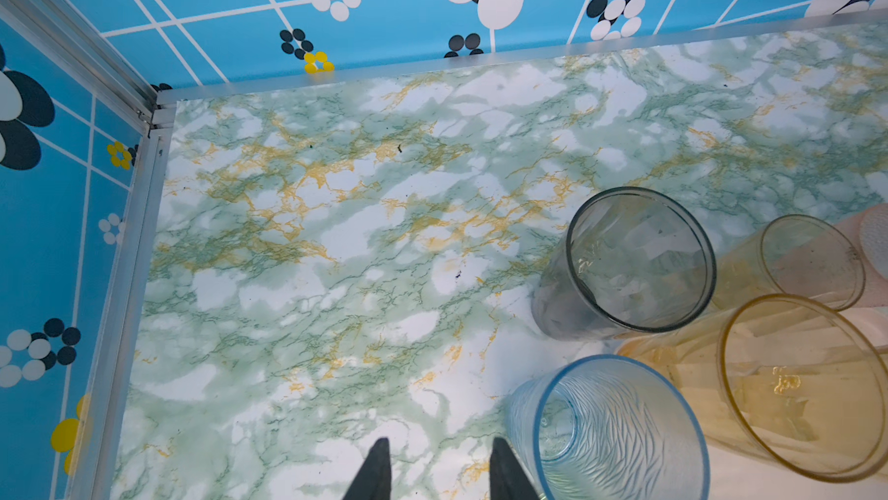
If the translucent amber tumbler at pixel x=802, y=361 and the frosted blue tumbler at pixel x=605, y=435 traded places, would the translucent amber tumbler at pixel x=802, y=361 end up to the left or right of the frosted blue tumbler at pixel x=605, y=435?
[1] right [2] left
2
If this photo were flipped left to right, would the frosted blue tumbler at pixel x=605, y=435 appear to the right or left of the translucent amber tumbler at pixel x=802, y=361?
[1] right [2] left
1
